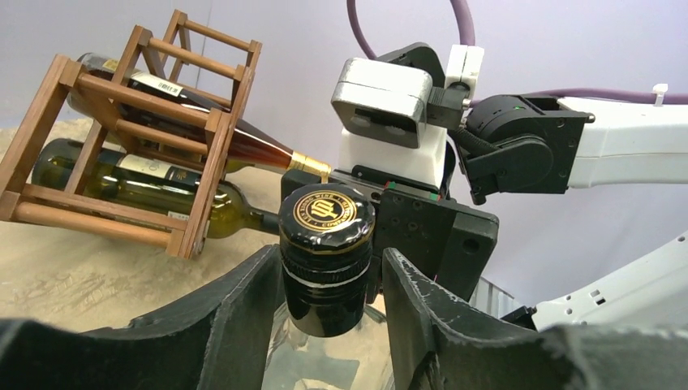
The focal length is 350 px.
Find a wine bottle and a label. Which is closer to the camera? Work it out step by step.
Wine bottle: pixel (256, 149), depth ≈ 46.9 cm
Label: pixel (325, 209), depth ≈ 10.6 cm
Compare the depths: 10.6 < 46.9
Answer: label
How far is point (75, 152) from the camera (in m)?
0.37
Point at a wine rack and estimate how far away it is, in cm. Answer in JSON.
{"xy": [36, 205], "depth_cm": 24.2}
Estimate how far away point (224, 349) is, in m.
0.08
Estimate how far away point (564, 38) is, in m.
0.51
